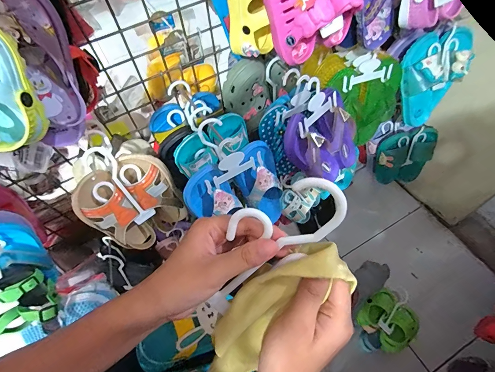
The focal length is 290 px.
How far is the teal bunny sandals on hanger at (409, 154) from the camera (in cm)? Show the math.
Endpoints: (374, 154), (433, 154)
Physical size ≈ 18.5 cm
Apparent size = 433 - 374 = 59 px
Distance from the camera = focal length × physical size / apparent size = 290 × 18.5 / 59 = 90.9 cm
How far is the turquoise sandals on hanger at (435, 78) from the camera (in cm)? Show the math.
Endpoints: (472, 32), (401, 115)
Physical size ≈ 26.1 cm
Apparent size = √((472 - 401)² + (115 - 32)²) = 109 px
Distance from the camera = focal length × physical size / apparent size = 290 × 26.1 / 109 = 69.4 cm
